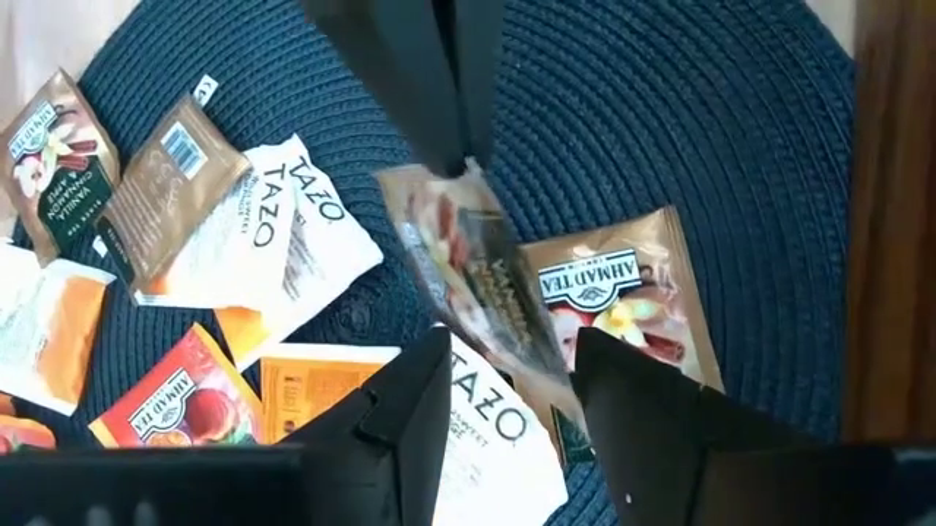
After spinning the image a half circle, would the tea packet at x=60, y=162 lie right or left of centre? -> right
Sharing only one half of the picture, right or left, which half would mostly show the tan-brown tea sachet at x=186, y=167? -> left
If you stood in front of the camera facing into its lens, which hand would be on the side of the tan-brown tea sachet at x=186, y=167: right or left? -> right
